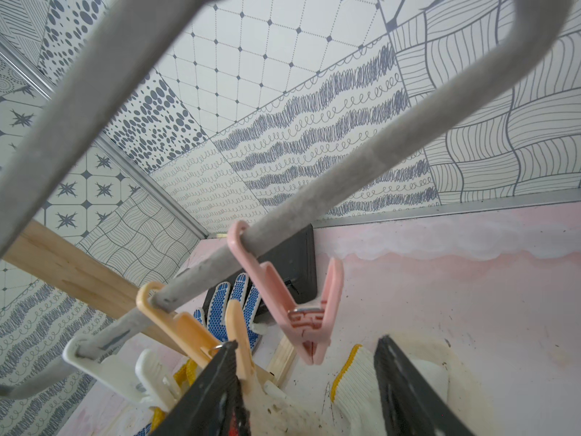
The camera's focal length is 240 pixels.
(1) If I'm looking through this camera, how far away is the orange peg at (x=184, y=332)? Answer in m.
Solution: roughly 0.128 metres
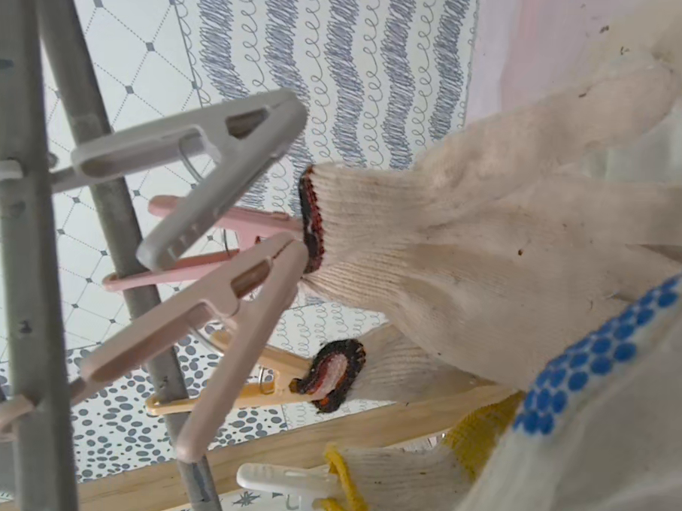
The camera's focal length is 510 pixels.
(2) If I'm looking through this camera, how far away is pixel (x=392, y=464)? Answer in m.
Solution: roughly 0.227 metres
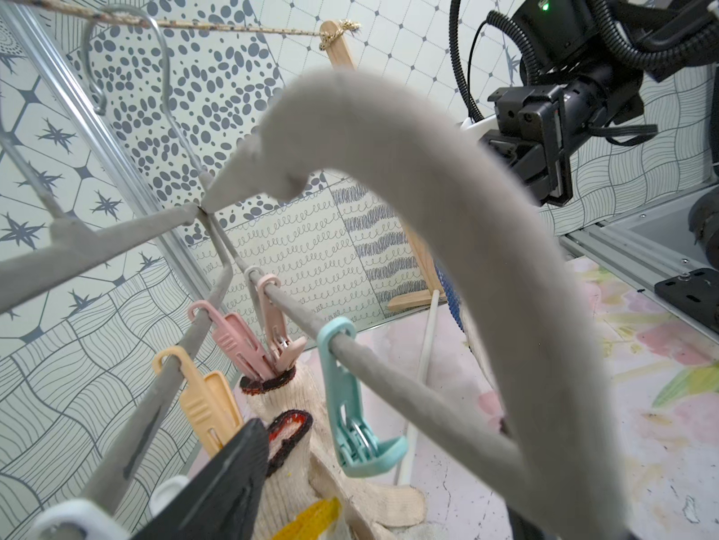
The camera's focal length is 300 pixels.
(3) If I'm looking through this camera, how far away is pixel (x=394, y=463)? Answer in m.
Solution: roughly 0.099 metres
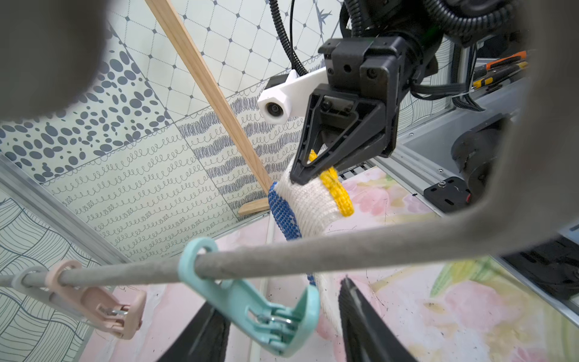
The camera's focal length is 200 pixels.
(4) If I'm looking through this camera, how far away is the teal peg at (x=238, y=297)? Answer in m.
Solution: roughly 0.075 metres
